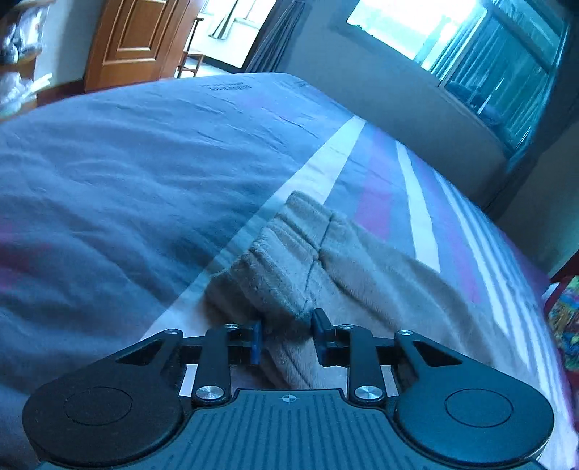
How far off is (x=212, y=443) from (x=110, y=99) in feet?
1.314

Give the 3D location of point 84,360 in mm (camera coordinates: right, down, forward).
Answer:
(-111, 59, 105)

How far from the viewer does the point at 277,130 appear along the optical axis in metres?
0.431

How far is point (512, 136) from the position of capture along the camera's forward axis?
1.504m

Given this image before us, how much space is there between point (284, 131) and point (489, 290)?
0.494 meters

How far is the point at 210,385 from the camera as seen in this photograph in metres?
0.065

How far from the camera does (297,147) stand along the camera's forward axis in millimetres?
419

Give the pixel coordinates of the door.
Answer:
(133, 39)

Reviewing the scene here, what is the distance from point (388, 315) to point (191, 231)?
171 millimetres

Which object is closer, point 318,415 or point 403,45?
point 318,415

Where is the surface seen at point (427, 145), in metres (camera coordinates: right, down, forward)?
(0.927, -0.714, 1.595)

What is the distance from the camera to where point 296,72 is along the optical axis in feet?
4.978

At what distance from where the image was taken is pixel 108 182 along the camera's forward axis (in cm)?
18.7

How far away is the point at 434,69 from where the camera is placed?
1.480 m

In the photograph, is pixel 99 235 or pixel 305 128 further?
pixel 305 128

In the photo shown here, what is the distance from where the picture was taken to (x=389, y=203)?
0.445m

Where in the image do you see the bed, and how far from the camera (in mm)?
[144, 173], 217 mm

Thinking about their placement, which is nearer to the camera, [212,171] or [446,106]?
[212,171]

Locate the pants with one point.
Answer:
(362, 274)

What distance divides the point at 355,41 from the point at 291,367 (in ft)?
6.283
